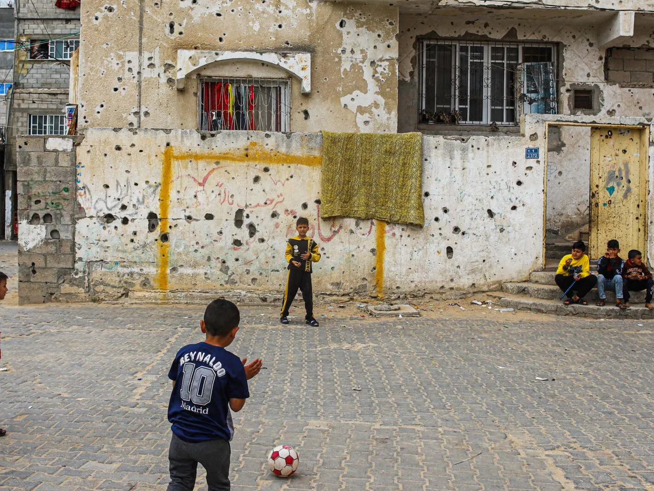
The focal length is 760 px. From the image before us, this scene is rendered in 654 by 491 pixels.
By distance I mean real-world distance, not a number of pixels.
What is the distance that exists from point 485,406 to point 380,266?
5779 millimetres

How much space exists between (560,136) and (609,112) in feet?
9.60

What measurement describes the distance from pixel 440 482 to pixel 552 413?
2062mm

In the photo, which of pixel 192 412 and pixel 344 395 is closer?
pixel 192 412

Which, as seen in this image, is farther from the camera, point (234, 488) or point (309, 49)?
point (309, 49)

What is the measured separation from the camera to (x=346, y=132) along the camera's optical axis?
13.4 meters

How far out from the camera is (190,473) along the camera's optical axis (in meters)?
3.75

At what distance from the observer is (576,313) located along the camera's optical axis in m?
11.8

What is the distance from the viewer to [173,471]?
12.3 feet

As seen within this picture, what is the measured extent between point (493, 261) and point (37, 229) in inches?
295

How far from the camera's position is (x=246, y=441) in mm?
5638

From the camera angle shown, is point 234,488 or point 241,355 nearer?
point 234,488

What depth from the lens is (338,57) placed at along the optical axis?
14.0 meters

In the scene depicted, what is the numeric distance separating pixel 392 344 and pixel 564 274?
12.6 feet

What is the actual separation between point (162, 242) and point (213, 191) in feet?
3.86

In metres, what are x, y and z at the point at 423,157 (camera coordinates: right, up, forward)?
(1.57, 1.45, 12.55)

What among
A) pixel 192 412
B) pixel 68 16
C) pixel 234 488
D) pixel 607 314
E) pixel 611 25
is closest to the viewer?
pixel 192 412

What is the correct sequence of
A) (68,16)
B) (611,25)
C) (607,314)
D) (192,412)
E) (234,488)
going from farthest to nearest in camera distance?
(68,16) > (611,25) > (607,314) > (234,488) > (192,412)

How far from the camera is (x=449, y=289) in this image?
12.7m

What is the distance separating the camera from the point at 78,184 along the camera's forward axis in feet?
39.4

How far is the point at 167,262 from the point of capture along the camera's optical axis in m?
12.1

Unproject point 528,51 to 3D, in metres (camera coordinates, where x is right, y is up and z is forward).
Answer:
(4.21, 4.08, 16.10)

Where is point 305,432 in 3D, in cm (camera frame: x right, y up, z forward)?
(-17, -143, 593)
